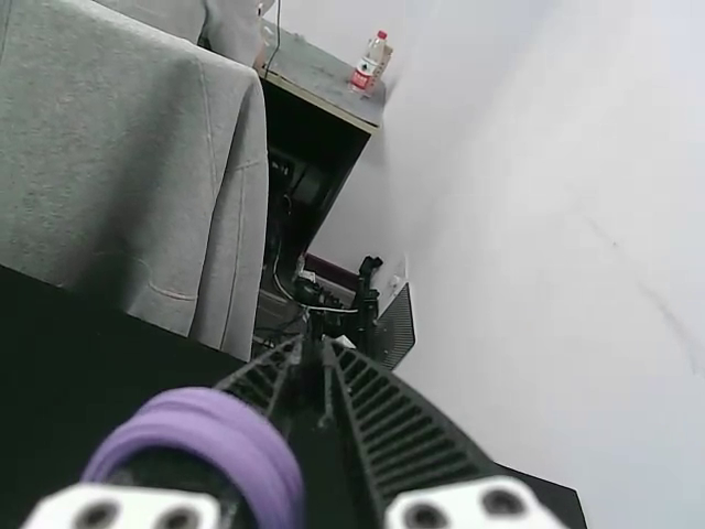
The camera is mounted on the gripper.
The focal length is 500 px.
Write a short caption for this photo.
Gripper's view beside a white wall

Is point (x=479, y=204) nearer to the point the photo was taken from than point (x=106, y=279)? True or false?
False

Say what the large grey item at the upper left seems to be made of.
It seems to be made of soft fabric.

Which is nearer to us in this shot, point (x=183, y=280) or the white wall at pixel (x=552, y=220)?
Point (x=183, y=280)

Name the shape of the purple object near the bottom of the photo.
Ring-shaped

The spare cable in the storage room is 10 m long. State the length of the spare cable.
10 m

